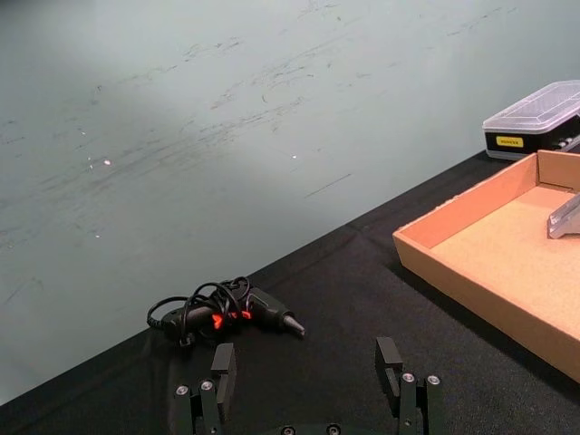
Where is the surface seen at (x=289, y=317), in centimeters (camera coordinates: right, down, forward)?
(-0.2, 10.0, 33.7)

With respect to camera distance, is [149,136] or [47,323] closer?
[149,136]

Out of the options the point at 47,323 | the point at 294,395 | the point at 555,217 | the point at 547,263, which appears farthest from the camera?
the point at 47,323

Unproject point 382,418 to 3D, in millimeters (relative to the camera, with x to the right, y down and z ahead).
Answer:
(61, 137, 235)

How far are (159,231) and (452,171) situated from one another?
1.718ft

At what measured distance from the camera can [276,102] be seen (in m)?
0.682

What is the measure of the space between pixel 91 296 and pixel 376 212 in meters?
0.563

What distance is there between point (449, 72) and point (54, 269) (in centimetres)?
88.7

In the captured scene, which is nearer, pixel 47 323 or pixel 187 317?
pixel 187 317

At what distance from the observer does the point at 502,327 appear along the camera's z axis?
0.256 m

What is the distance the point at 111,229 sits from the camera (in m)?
0.657

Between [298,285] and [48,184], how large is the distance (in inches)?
19.25

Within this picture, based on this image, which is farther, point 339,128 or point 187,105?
point 339,128

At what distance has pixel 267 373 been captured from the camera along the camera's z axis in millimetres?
304

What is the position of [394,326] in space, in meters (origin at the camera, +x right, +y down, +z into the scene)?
(0.087, 0.097, 0.301)

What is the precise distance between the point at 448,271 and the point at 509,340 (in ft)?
0.207

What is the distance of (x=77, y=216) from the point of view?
24.93 inches

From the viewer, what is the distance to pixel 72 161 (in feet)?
1.992

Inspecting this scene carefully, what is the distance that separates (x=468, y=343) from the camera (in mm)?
261

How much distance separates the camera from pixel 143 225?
0.672m

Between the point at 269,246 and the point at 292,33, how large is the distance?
42.0 centimetres

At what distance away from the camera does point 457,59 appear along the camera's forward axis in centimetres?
76.9

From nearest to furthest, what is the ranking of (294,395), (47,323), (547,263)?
(294,395) → (547,263) → (47,323)
